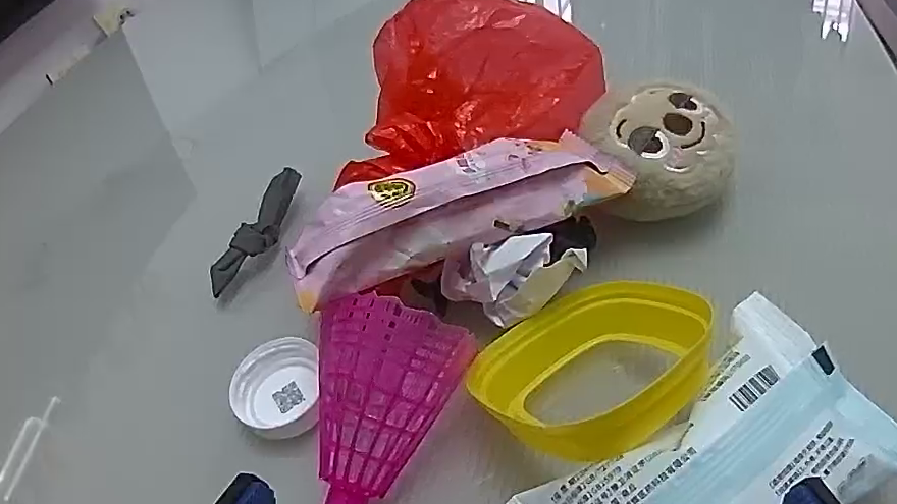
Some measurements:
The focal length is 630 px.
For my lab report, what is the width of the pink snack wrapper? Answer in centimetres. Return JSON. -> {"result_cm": 3.0}
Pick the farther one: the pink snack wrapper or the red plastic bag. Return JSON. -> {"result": "red plastic bag"}
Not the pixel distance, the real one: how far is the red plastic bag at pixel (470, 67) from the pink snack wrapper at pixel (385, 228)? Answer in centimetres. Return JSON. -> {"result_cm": 8.5}
